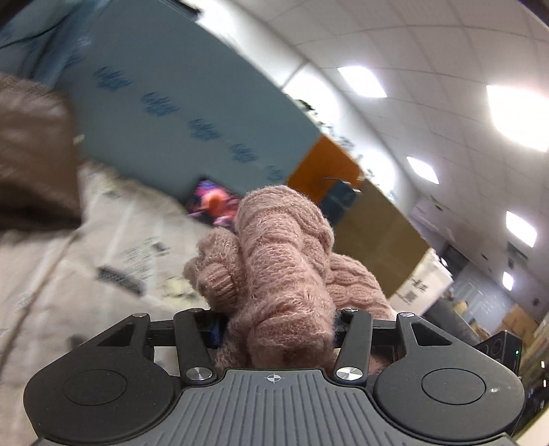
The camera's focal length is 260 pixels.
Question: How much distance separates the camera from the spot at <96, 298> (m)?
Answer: 0.156 m

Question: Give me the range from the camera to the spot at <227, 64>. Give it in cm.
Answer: 34.4 cm

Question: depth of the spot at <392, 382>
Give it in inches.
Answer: 2.0 in

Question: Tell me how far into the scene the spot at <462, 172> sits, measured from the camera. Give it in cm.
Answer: 319.5 cm

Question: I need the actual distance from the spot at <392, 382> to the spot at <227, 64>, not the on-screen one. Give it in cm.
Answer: 42.6 cm

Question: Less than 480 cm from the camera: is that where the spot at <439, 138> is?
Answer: yes

